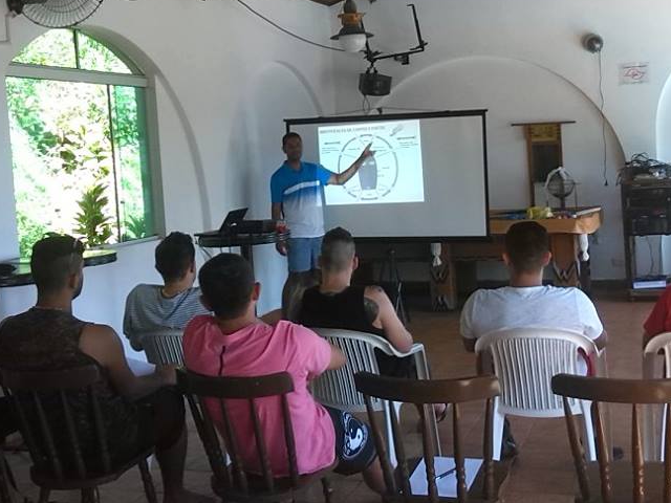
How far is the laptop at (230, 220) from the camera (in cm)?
592.6
